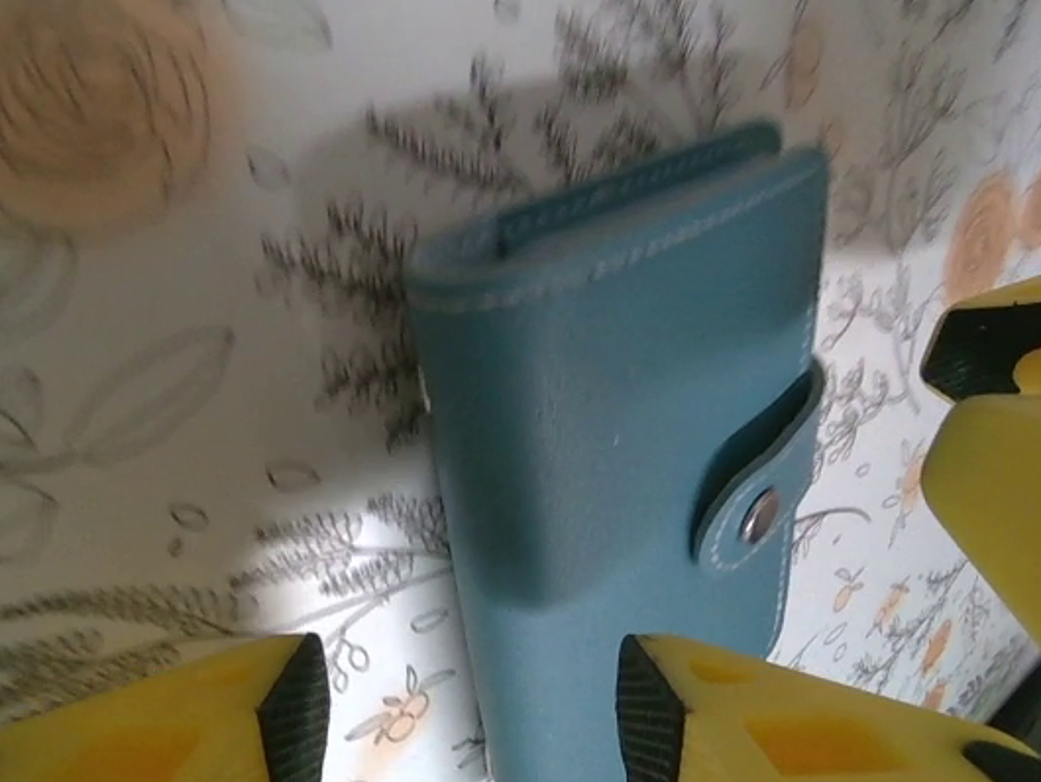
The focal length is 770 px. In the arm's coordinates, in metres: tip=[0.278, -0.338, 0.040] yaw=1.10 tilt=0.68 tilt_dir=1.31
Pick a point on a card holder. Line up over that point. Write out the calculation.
Card holder: at (617, 327)
Spot straight below the gripper: (381, 592)
Error right in the image ~ 0.019 m
Error up in the image ~ 0.041 m
Image right, in the arm's axes = (cos(yaw), sin(yaw)) = (cos(1.10), sin(1.10)) = (0.454, 0.891)
Image up, in the arm's axes = (-sin(yaw), cos(yaw)) = (-0.891, 0.454)
Move = error right * image right + error up * image up = 0.019 * (0.454, 0.891) + 0.041 * (-0.891, 0.454) = (-0.028, 0.036) m
New position = tip + move = (0.278, -0.338) + (-0.028, 0.036) = (0.250, -0.302) m
Length of the move = sqrt((-0.028)**2 + 0.036**2) = 0.046 m
Lined up to begin with (within 0.02 m)? 0.046 >= 0.02, so no
